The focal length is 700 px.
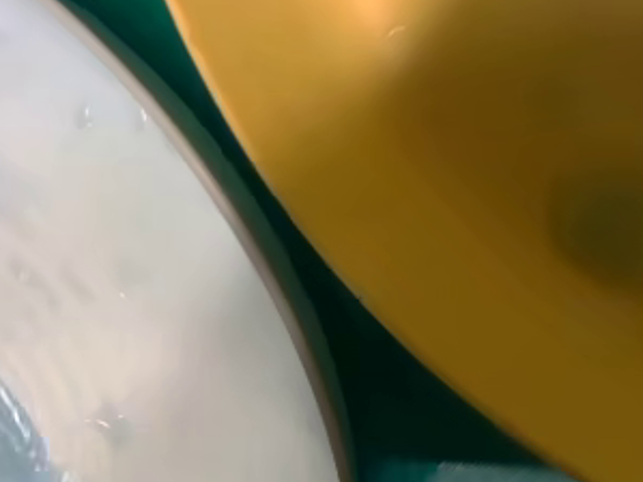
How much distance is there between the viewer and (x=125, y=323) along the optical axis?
0.383 feet

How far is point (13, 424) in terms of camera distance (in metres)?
0.134

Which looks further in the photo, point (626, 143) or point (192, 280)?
point (192, 280)

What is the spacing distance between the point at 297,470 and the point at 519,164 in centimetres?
5.8

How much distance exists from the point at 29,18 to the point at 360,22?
0.170 feet

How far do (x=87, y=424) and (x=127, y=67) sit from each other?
2.55 inches

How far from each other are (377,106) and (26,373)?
0.084 m

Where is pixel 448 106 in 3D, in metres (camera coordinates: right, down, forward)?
(0.016, -0.017, 0.089)

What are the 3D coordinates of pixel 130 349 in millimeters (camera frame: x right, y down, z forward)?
(-32, 18, 118)

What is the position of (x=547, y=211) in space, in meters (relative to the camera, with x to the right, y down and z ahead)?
(0.029, -0.004, 0.087)

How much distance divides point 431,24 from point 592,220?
32 millimetres

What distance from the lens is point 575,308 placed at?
0.085m

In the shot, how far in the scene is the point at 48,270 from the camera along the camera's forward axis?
0.120m

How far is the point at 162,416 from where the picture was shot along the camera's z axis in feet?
0.391

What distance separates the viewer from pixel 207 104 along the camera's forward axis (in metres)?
0.101

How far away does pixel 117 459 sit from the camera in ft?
0.413

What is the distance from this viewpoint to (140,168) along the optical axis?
10.7 centimetres

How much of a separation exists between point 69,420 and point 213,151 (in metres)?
0.060

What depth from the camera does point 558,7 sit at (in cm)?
8.2

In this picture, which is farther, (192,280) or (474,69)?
(192,280)

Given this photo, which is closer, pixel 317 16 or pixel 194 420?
pixel 317 16
